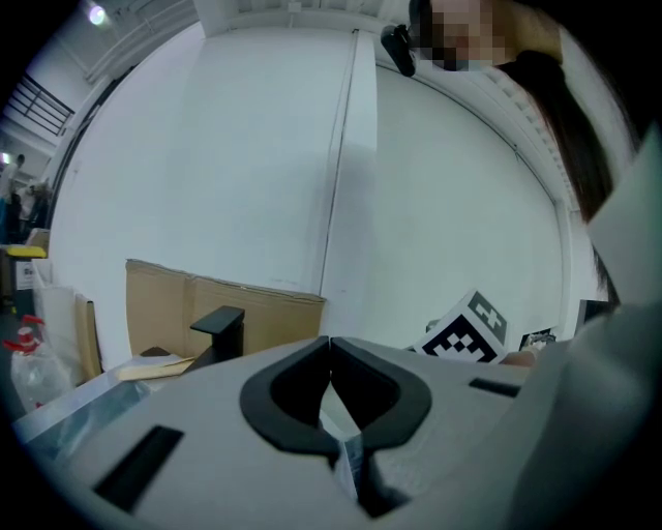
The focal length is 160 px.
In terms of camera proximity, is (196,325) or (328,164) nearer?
(196,325)

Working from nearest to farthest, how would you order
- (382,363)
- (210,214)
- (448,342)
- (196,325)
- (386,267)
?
(382,363) < (448,342) < (196,325) < (210,214) < (386,267)

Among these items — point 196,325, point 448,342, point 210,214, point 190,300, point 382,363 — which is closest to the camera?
point 382,363

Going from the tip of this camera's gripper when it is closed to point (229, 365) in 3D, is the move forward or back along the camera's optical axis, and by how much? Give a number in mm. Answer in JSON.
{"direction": "back", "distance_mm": 49}

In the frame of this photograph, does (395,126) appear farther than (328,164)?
Yes

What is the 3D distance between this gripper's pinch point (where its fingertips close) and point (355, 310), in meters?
0.24

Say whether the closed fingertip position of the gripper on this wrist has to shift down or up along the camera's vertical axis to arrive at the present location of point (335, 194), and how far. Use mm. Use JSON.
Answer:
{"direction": "up", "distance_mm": 217}

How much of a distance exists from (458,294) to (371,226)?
0.64 metres

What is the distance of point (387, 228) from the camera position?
23.18 inches

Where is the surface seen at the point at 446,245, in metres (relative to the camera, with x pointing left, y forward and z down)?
(-0.539, 0.626, -0.078)

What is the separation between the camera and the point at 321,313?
327 millimetres

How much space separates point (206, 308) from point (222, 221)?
0.709 feet

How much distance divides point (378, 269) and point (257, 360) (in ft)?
1.81

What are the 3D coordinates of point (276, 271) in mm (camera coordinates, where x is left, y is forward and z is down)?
(125, 353, 21)

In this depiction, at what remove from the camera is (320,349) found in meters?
0.09

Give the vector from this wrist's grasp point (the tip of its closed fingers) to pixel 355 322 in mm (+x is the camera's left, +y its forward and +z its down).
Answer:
(-49, 231, 83)

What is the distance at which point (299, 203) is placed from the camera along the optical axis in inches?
14.48

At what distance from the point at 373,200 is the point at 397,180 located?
14.72 inches

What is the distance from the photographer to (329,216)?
0.36 m

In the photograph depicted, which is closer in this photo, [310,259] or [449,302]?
[310,259]

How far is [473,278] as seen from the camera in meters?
0.65

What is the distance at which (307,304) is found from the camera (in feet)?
1.05

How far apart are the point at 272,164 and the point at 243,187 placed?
100mm

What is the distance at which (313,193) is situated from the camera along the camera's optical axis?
0.37 metres

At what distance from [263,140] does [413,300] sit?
0.78 metres

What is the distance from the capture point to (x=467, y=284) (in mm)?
638

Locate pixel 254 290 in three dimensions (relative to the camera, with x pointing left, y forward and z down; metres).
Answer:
(0.160, 0.311, 0.059)
